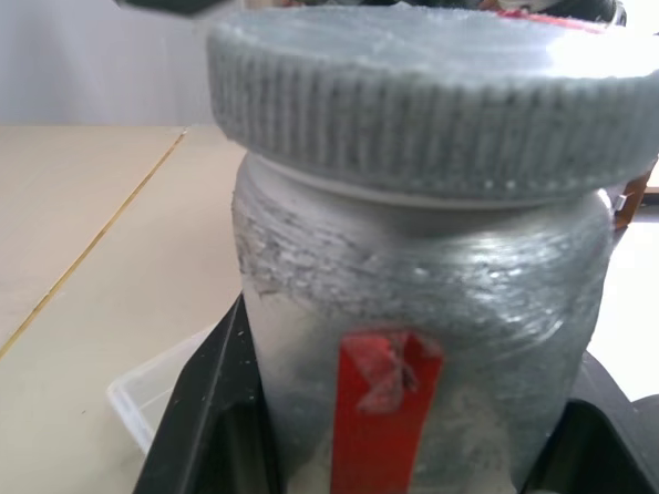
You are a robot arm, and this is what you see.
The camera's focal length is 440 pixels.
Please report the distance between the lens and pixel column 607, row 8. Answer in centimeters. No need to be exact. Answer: 27 centimeters
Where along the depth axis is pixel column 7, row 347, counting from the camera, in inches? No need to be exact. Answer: 11 inches
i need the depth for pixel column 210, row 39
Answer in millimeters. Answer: 57 millimeters
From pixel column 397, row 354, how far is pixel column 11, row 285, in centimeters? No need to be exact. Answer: 39 centimeters
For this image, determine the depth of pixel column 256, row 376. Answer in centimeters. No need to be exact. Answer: 6 centimeters
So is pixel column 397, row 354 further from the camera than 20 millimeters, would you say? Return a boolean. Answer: true
